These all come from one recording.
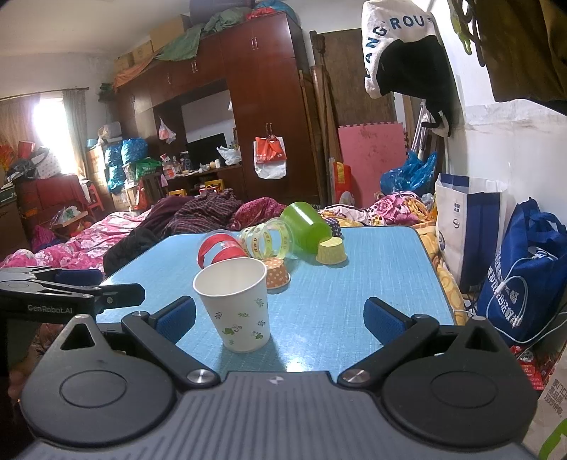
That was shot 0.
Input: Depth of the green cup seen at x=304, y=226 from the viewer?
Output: 0.41 metres
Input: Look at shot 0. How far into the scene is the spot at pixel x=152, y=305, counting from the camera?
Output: 0.34 metres
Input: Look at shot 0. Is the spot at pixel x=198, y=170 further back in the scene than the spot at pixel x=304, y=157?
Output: yes
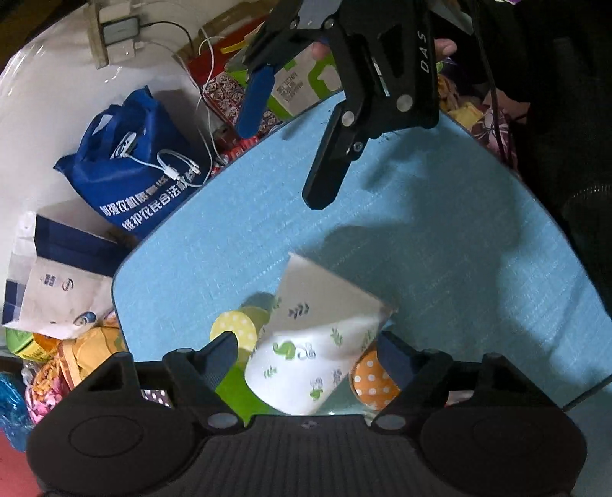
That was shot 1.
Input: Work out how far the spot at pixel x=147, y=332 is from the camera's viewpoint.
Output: 0.24 metres
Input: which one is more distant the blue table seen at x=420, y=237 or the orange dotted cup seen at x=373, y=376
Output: the blue table
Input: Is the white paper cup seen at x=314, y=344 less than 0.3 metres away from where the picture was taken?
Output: yes
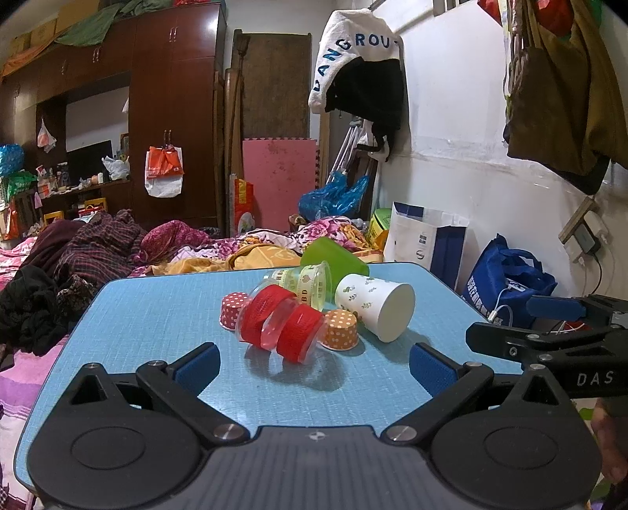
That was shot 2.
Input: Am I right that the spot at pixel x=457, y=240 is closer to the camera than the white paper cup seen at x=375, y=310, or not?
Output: no
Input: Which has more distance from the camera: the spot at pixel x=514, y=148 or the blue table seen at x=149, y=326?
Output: the spot at pixel x=514, y=148
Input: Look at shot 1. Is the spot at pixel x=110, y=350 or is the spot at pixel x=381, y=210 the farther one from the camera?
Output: the spot at pixel x=110, y=350
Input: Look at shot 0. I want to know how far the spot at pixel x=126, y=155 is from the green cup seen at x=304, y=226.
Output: 3.10 metres
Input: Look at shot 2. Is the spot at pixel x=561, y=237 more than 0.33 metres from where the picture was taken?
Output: yes
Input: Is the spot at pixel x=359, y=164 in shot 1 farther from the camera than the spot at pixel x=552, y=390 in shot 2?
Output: yes
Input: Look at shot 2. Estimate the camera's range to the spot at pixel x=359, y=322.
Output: 0.32 metres
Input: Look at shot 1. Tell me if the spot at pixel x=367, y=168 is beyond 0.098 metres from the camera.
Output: yes
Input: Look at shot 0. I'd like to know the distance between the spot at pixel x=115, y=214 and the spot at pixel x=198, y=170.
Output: 1.11 metres
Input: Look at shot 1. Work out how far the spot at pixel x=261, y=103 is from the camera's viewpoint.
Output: 0.18 metres
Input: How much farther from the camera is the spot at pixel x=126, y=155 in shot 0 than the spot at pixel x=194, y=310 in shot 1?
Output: 2.44 metres
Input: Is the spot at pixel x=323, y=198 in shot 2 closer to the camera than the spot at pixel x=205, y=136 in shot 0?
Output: yes
